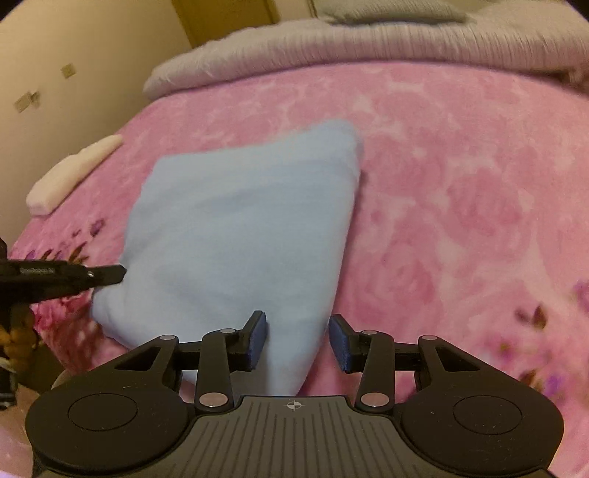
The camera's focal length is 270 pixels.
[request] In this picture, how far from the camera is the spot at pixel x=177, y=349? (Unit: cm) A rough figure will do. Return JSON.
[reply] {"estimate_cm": 8}
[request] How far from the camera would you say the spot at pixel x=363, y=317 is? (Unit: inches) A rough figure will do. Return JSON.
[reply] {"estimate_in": 7}
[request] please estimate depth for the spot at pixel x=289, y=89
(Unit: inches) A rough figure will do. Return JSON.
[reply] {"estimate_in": 21}
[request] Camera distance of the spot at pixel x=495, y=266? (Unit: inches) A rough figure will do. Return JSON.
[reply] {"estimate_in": 7}
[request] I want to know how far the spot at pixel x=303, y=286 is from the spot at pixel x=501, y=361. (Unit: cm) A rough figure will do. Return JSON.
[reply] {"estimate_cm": 14}
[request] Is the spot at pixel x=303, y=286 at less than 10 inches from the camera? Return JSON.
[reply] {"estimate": true}
